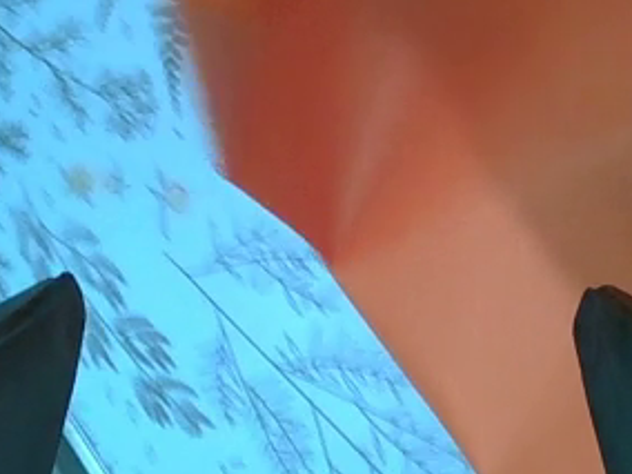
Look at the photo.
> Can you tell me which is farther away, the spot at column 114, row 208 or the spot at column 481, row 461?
spot at column 114, row 208
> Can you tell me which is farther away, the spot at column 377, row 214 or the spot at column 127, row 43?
spot at column 127, row 43
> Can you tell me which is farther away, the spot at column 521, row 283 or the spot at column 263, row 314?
spot at column 263, row 314
